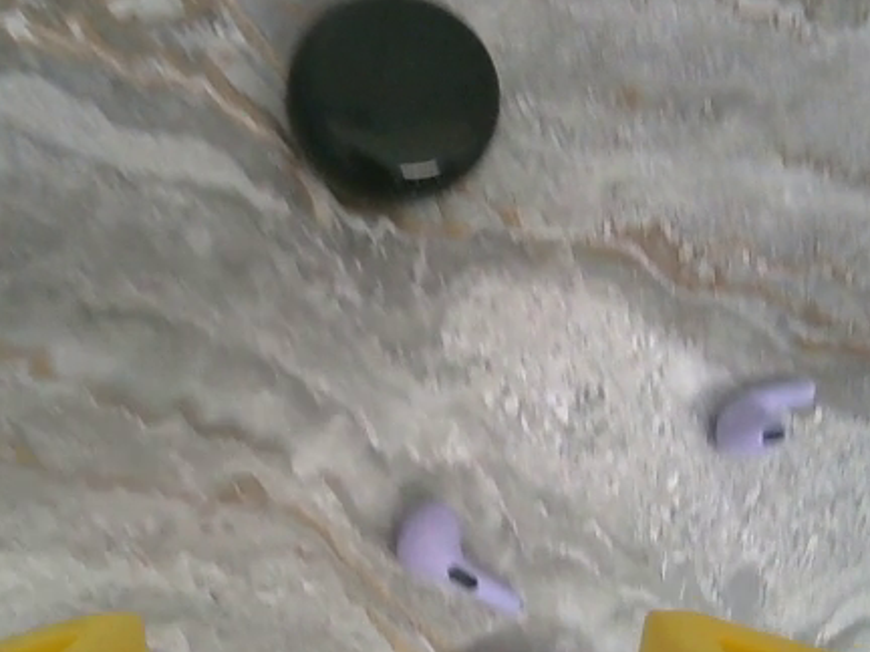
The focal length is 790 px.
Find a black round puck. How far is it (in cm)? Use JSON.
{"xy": [391, 99], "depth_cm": 17.4}
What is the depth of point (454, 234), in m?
0.19
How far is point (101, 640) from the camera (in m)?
0.08
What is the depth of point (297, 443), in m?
0.18
